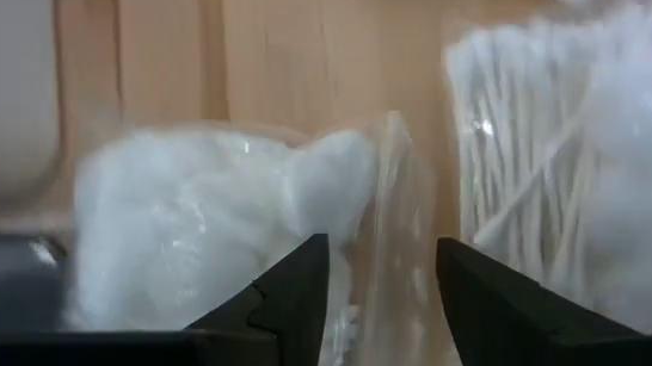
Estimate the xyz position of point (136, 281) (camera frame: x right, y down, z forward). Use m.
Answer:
(-0.061, 0.032, 0.128)

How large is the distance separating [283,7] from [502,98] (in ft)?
0.256

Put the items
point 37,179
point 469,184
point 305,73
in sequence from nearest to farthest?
1. point 469,184
2. point 305,73
3. point 37,179

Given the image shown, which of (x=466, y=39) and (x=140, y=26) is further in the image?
(x=140, y=26)

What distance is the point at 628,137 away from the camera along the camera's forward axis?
8.4 centimetres

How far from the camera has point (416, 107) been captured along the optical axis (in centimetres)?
11.7

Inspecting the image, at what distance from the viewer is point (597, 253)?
0.302 ft

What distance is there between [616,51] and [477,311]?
6.9cm

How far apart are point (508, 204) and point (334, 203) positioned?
0.048 meters

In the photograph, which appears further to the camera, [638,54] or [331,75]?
[331,75]

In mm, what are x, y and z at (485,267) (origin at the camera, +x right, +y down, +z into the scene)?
(35, 19, 82)

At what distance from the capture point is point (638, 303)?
0.299 feet

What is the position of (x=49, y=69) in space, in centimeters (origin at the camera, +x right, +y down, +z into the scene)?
(-10.6, -4.4, 15.4)

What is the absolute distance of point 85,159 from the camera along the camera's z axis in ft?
0.497

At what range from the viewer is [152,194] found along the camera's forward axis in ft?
0.427

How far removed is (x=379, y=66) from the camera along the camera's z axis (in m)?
0.121

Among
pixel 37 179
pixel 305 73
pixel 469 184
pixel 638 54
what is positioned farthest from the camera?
pixel 37 179

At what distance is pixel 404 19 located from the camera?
0.120 metres

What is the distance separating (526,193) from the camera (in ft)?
0.325

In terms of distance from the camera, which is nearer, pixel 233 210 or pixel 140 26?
pixel 233 210

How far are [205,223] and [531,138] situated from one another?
98mm

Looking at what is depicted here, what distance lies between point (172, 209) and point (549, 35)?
0.121m

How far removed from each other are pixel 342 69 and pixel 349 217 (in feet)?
0.157
